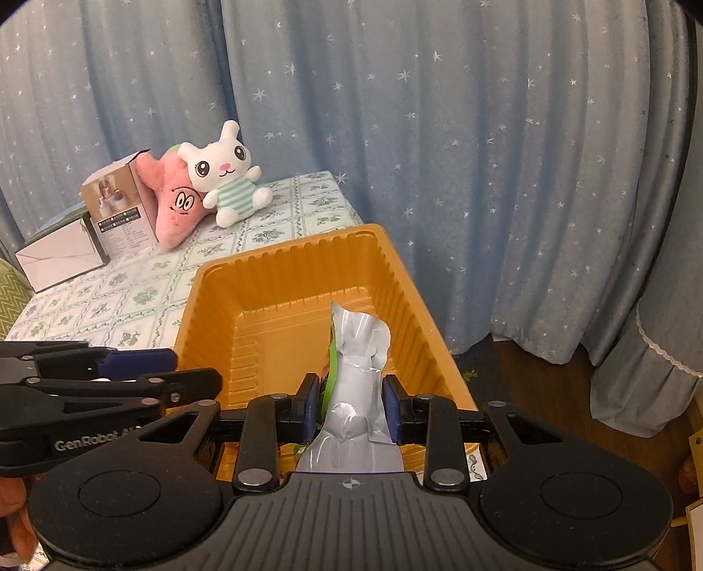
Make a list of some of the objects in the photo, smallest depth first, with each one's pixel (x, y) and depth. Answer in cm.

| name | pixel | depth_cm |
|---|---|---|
| orange plastic bin | [260, 318] | 36.7 |
| white rabbit plush toy | [221, 170] | 51.0 |
| brown cardboard box | [122, 210] | 52.0 |
| pink starfish plush toy | [180, 207] | 54.4 |

